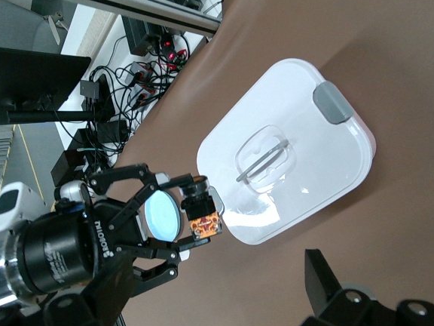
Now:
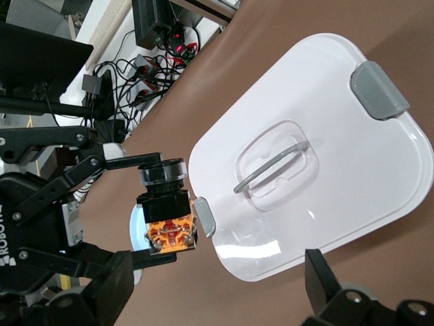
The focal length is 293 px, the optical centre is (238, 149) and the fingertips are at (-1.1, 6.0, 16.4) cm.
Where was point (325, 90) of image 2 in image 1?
[295, 103]
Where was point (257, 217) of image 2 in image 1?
[255, 198]
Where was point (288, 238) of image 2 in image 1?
[279, 211]
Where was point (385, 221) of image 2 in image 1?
[343, 192]
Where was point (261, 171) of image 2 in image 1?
[255, 165]
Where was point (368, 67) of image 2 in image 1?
[324, 87]
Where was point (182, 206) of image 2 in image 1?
[210, 207]
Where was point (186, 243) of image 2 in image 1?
[215, 230]
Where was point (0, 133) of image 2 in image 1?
[92, 177]
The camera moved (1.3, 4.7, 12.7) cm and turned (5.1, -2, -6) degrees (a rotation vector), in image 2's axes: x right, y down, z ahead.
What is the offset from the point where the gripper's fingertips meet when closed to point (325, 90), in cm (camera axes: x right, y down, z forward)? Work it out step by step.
In image 1: (295, 103)
Lens distortion: small
Corrected for the turn = (295, 103) rotated by (-5.1, 2, 6) degrees = (308, 136)
Shift in y = 136 - 90 = 46 px
Pixels from centre = 136 - 149 = -13 px
Depth = (focal length × move down - pixels from centre × move ahead) / shift = (293 × 4.7 - (-13) × 12.7) / 46 = (1377.1 - (-165.1)) / 46 = 1542.2 / 46 = 33.5 cm
Right of the camera = (x - centre x) × depth / focal length = (325 - 238) × 33.5 / 293 = 9.9 cm
Down from the camera = (y - centre y) × depth / focal length = (90 - 149) × 33.5 / 293 = -6.7 cm
From the fingertips = (right, down, depth) - fingertips = (9.9, -6.7, 33.5) - (-1.1, 6.0, 16.4) = (11.0, -12.7, 17.1) cm
Between the fingers? no
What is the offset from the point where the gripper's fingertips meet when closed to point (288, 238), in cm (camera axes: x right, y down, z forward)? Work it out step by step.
In image 1: (279, 211)
Lens distortion: small
Corrected for the turn = (279, 211) rotated by (-5.1, 2, 6) degrees = (282, 244)
Shift in x = 282 - 288 = -6 px, too small to triangulate
Estimated depth ≈ 37.3 cm
Right of the camera ≈ 6.5 cm
Down from the camera ≈ 11.5 cm
From the fingertips = (right, down, depth) - fingertips = (6.5, 11.5, 37.3) - (-1.1, 6.0, 16.4) = (7.6, 5.5, 20.9) cm
Between the fingers? no
